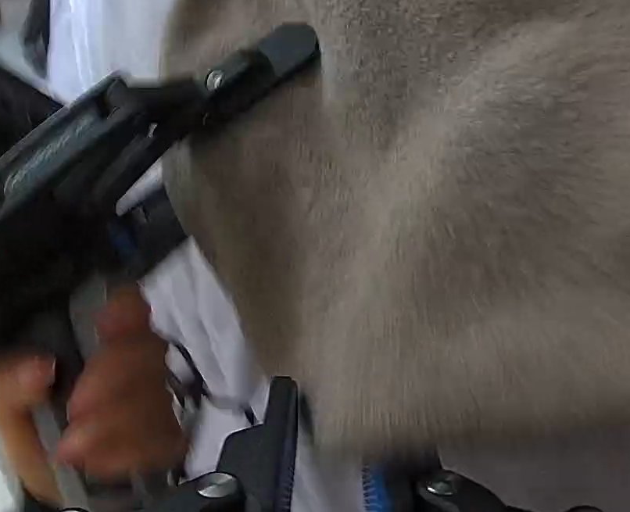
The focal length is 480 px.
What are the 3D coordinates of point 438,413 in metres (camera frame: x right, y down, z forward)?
(0.025, 0.031, 0.090)

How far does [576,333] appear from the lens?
79 mm

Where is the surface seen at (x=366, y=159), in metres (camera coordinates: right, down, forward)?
(0.014, -0.027, 0.131)

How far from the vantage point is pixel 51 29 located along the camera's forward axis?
1.119 metres

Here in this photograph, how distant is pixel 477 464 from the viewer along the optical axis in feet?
0.494

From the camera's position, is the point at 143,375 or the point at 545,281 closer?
the point at 545,281

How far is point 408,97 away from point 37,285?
149 millimetres

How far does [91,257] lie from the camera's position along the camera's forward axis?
0.172 metres

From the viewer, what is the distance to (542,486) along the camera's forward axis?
0.423 ft

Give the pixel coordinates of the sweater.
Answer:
(605, 89)

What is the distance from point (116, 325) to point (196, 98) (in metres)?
0.090

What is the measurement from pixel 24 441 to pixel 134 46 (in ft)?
1.315

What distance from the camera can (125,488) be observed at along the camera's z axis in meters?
0.159

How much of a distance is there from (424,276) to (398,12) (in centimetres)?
7.1

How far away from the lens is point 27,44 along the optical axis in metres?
1.232

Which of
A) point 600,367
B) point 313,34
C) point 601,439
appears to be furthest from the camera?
point 313,34

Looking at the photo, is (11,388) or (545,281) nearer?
(545,281)

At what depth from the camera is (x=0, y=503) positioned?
1.058 meters
